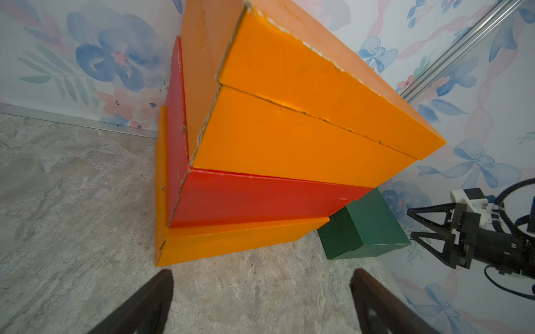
The top orange box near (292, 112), left or right of the fingertips, and how much, in centimetres? Answer: right 2.2
Would the jaws have to travel up or down in the wrist-cam image to be aimed directly at the top orange box? Answer: up
Could you estimate how far the green shoebox is from the camera, in centimetres? Answer: 45.9
How far does the green shoebox sit to either side of the jaws, in centimetres? Answer: right 24.4
what is distance of the top orange box to the camera
(Unit: centimetres) Answer: 14.3
